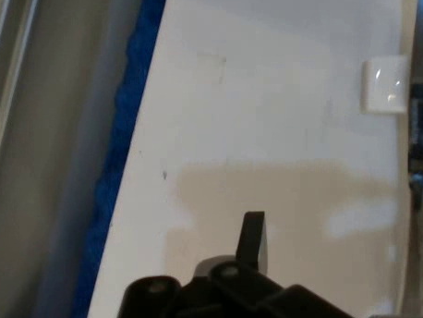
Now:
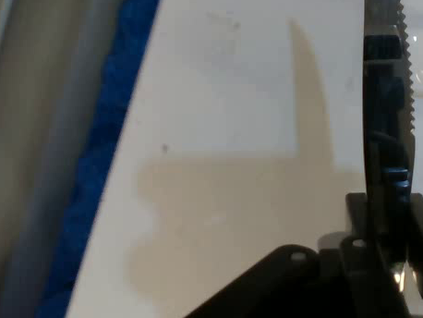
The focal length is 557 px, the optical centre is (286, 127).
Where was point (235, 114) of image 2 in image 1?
[229, 138]
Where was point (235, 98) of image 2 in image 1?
[229, 124]
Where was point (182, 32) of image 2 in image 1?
[179, 68]
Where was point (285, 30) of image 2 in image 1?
[271, 60]
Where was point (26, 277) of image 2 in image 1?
[55, 296]
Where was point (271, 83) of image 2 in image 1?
[260, 109]
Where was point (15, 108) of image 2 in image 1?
[37, 139]
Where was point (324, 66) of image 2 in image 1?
[307, 91]
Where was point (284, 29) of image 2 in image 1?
[269, 60]
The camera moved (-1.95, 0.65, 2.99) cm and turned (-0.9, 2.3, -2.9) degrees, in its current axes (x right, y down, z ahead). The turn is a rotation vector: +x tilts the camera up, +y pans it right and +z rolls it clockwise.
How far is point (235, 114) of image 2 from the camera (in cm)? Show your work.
Same point in image 1: (229, 138)
Lens distortion: small
Corrected for the turn = (229, 138) rotated by (0.9, -2.3, 2.9) degrees = (206, 126)
Shift in x = 206 - 235 = -29 px
Pixels from centre = 206 - 286 = -80 px
Depth = (focal length · move right - pixels from centre · move ahead) / shift = (557 · (-1.95) - (-80) · 2.99) / (-29) = (-1086.15 - (-239.2)) / (-29) = -846.95 / (-29) = 29.2 cm
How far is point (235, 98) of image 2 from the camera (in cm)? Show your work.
Same point in image 1: (229, 124)
Lens distortion: small
Corrected for the turn = (229, 124) rotated by (0.9, -2.3, 2.9) degrees = (207, 112)
Shift in x = 207 - 235 = -28 px
Pixels from centre = 207 - 286 = -79 px
Depth = (focal length · move right - pixels from centre · move ahead) / shift = (557 · (-1.95) - (-79) · 2.99) / (-28) = (-1086.15 - (-236.21)) / (-28) = -849.94 / (-28) = 30.4 cm
